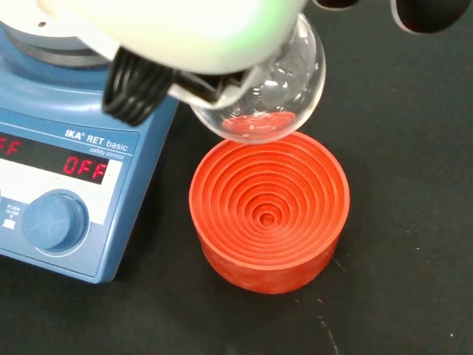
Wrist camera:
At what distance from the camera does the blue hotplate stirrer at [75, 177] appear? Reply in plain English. Somewhere near 28.1 cm.
